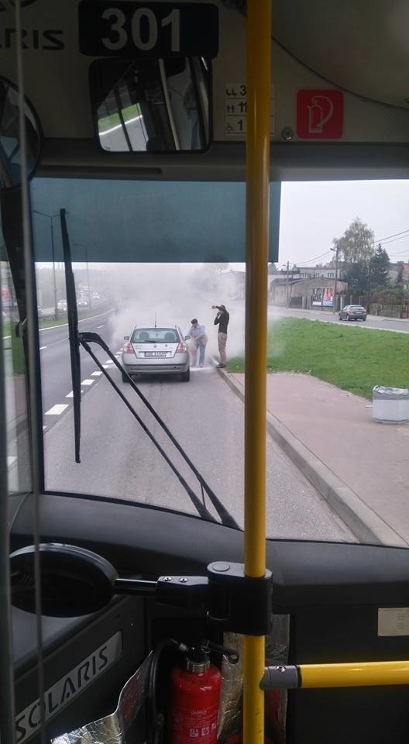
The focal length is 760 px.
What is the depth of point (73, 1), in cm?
201.7
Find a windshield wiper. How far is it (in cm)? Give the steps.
Location: (76, 395)
Edge pixels: (60, 211), (236, 528)
Size in pixels = √((236 - 60)² + (528 - 211)²) = 363 px
Real size ≈ 109.4 cm
Distance from the camera = focal length · real size / size in pixels = 760 · 109.4 / 363 = 229.0 cm
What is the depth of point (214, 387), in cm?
234.8
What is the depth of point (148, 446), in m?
2.428
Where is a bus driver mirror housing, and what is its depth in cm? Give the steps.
Location: (152, 105)
Edge pixels: (91, 101), (207, 108)
Size in pixels = √((207 - 91)² + (108 - 101)²) = 116 px
Real size ≈ 31.6 cm
Distance from the camera = focal length · real size / size in pixels = 760 · 31.6 / 116 = 207.0 cm
